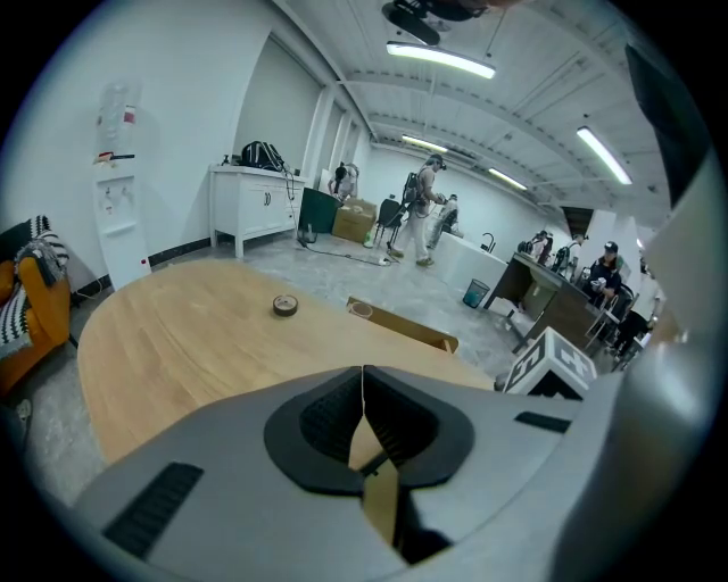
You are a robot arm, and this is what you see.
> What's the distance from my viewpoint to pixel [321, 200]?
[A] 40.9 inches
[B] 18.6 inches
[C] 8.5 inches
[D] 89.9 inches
D
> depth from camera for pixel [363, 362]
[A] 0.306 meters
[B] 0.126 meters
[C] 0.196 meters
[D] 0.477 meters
A
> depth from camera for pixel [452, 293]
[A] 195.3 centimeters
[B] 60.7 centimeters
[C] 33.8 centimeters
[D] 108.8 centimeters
A
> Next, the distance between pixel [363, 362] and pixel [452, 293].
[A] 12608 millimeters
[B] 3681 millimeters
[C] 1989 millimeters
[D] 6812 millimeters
C
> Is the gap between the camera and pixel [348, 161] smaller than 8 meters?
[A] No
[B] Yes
B
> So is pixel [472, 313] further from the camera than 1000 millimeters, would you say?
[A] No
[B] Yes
B
